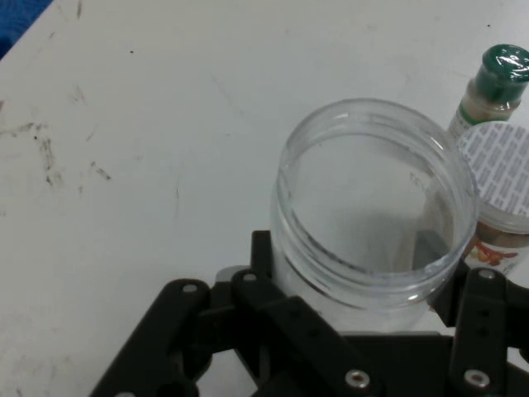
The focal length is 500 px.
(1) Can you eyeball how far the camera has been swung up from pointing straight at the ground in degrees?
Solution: Around 36 deg
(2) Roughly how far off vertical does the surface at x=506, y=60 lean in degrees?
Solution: Around 87 deg
